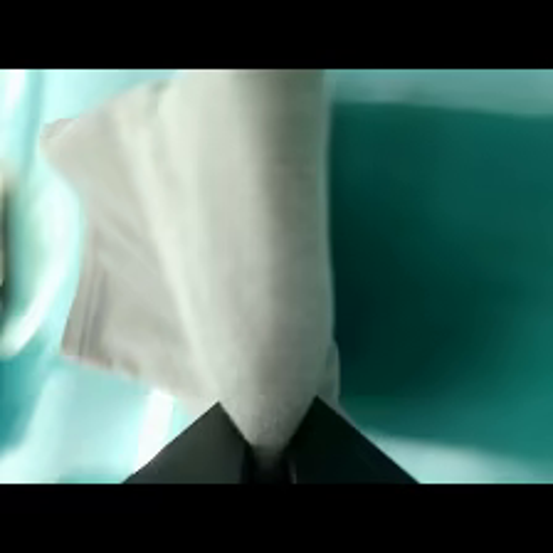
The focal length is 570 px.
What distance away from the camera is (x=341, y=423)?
0.438ft

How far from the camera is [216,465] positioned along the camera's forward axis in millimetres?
111
